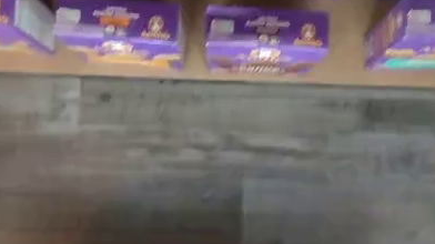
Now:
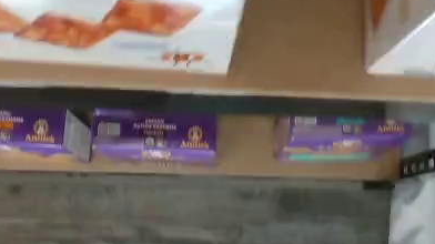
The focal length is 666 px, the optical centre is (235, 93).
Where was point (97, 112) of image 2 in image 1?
[209, 10]
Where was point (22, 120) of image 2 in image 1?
[138, 16]
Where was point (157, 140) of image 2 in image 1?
[271, 37]
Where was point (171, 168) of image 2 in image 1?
[264, 74]
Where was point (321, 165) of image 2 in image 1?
[411, 74]
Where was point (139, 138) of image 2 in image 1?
[253, 35]
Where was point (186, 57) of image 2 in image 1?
out of view
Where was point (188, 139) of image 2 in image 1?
[301, 36]
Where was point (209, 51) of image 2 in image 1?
out of view
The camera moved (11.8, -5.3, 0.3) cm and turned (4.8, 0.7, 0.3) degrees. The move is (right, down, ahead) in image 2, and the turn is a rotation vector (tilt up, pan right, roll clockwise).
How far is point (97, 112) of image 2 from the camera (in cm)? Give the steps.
Same point in image 1: (209, 10)
Lens distortion: small
Without the rotation = (209, 10) rotated by (-4.8, -0.7, -0.3) degrees = (201, 66)
Disparity in x = 201 - 97 = 104 px
Pixels from centre = 201 - 235 = -34 px
Depth = (focal length * move right - pixels from centre * move ahead) / disparity = (666 * 11.8 - (-34) * 0.3) / 104 = (7858.8 - (-10.2)) / 104 = 7869 / 104 = 75.7 cm
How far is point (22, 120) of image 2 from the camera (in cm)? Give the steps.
Same point in image 1: (138, 16)
Lens distortion: small
Without the rotation = (138, 16) rotated by (-4.8, -0.7, -0.3) degrees = (130, 73)
Disparity in x = 130 - 22 = 108 px
Pixels from centre = 130 - 235 = -105 px
Depth = (focal length * move right - pixels from centre * move ahead) / disparity = (666 * 11.8 - (-105) * 0.3) / 108 = (7858.8 - (-31.5)) / 108 = 7890.3 / 108 = 73.1 cm
